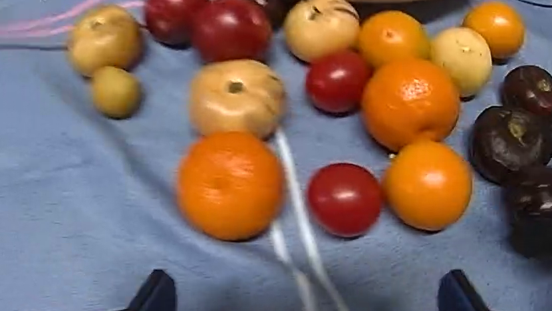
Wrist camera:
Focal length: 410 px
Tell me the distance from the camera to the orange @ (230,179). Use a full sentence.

The range from the camera to the orange @ (230,179) is 15.5 centimeters.

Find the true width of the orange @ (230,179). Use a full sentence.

The real-world width of the orange @ (230,179) is close to 4.3 centimeters.

